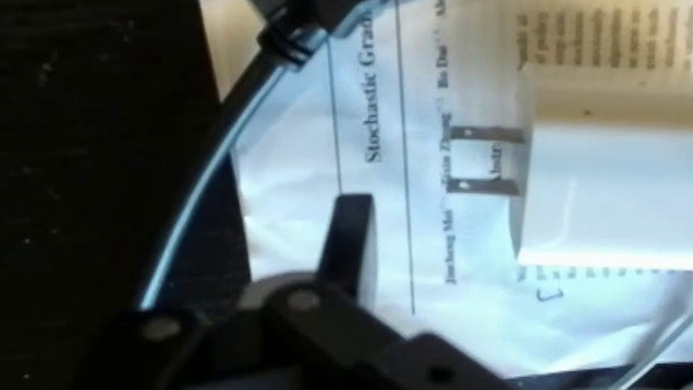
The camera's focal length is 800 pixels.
point x=55, y=183 or point x=568, y=139 in front: point x=568, y=139
point x=425, y=181 camera depth: 0.19 m
depth to point x=37, y=245: 0.21 m
estimated depth of point x=474, y=299: 0.21 m
camera range to point x=300, y=94: 0.19 m
point x=67, y=337 observed depth: 0.22 m
